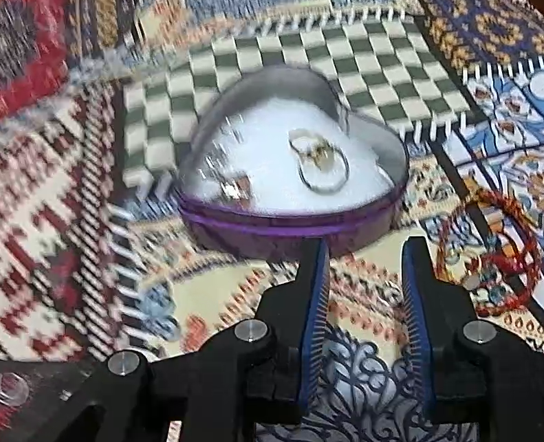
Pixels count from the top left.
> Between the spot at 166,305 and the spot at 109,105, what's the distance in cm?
12.9 cm
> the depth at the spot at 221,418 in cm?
6.5 cm
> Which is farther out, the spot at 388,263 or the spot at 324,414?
the spot at 388,263
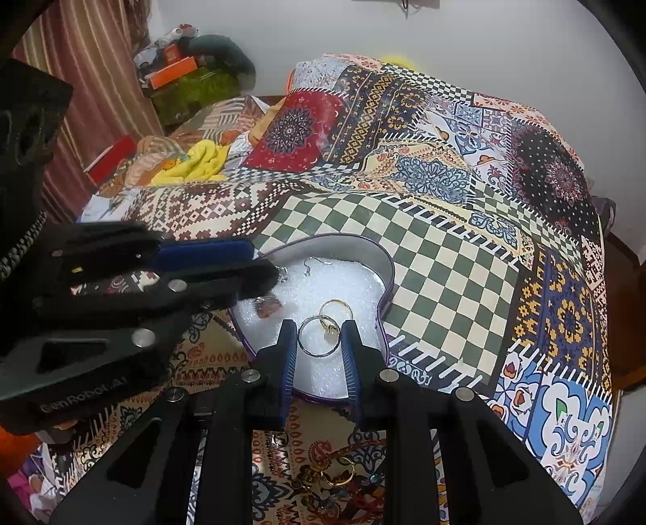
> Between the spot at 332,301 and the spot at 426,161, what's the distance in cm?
27.5 cm
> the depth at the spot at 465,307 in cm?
14.9 cm
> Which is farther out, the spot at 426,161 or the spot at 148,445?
the spot at 426,161
